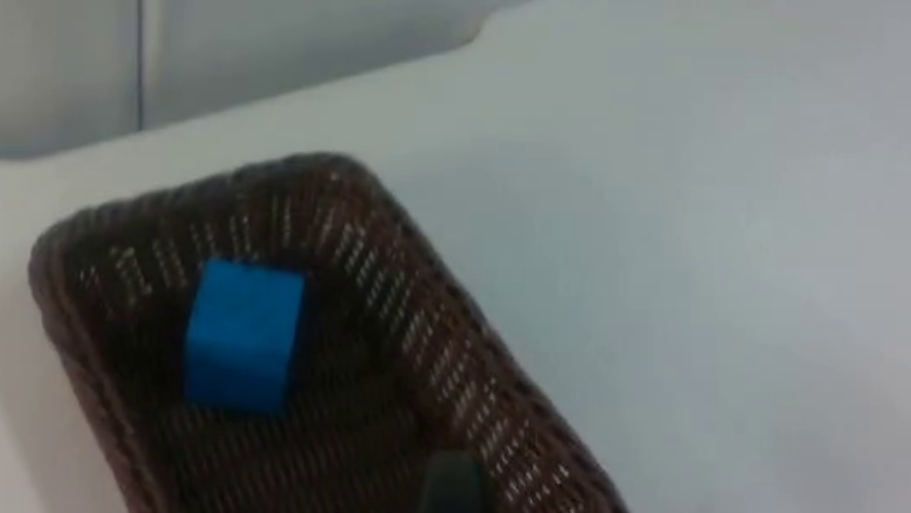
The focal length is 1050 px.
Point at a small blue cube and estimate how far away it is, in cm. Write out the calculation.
Position in the image: (240, 341)
Edge pixels: (227, 407), (252, 266)
Size in the image = sqrt((252 - 227)^2 + (407 - 266)^2) = 143 px
Actual size: about 6.9 cm
Depth = focal length * actual size / size in the image = 1050 * 6.9 / 143 = 50.7 cm
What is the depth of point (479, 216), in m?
0.67
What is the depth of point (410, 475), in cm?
52.0
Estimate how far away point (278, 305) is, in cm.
50.2
